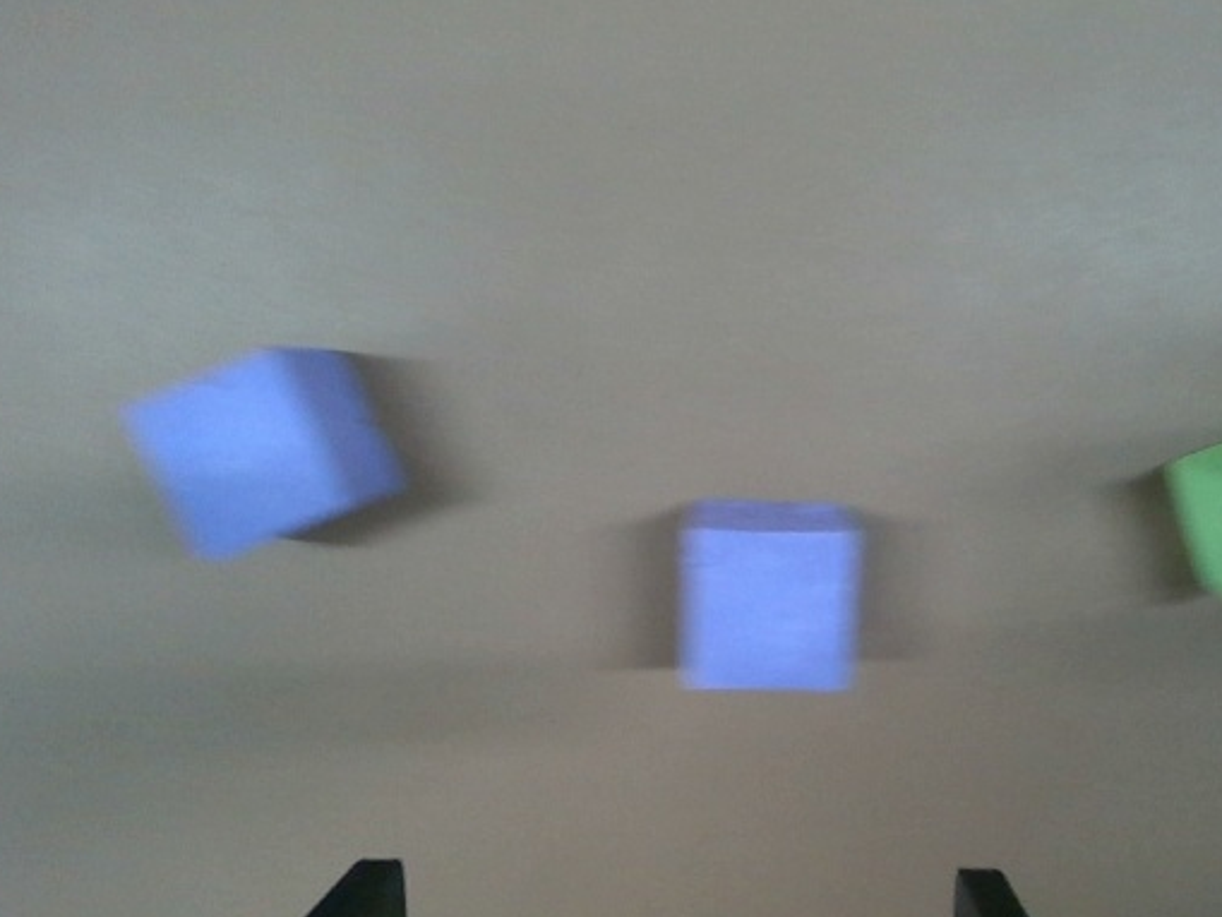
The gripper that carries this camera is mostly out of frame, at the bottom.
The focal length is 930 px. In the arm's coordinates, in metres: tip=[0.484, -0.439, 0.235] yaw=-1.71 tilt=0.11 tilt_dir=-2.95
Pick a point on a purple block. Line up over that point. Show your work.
Purple block: at (265, 445)
Spot straight below the gripper: (693, 638)
Gap right in the image ≈ -0.149 m
Gap up in the image ≈ 0.073 m
Image right, in the arm's axes = (cos(yaw), sin(yaw)) = (cos(-1.71), sin(-1.71)) = (-0.139, -0.990)
Image up, in the arm's axes = (-sin(yaw), cos(yaw)) = (0.990, -0.139)
Move = gap right × image right + gap up × image up = -0.149 × (-0.139, -0.990) + 0.073 × (0.990, -0.139) = (0.093, 0.137) m
Goal = tip + move = (0.484, -0.439) + (0.093, 0.137) = (0.577, -0.302) m
Distance to move = √(0.093² + 0.137²) = 0.166 m
Lined up to begin with (within 0.02 m)? 0.166 ≥ 0.02, so no
